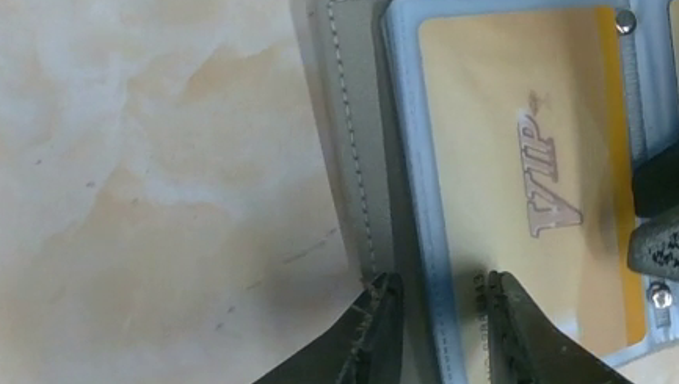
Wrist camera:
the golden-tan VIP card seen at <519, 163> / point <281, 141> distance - 5 cm
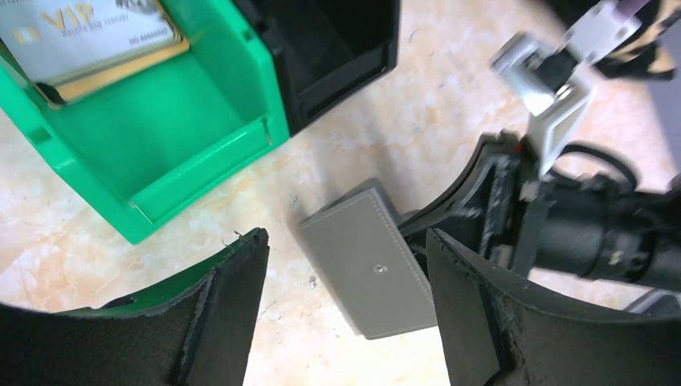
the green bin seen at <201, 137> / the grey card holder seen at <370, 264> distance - 15 cm
